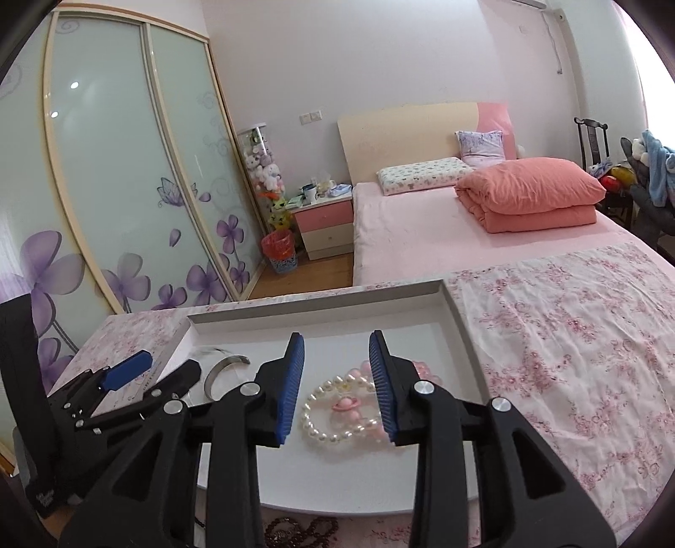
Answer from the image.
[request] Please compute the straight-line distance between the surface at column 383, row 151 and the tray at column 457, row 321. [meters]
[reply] ~1.95 m
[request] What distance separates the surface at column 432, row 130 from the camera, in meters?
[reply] ~1.73 m
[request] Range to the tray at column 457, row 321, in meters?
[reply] ~0.21 m
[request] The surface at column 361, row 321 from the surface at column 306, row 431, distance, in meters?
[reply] ~0.13 m
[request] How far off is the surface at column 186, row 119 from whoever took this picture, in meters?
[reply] ~1.30 m
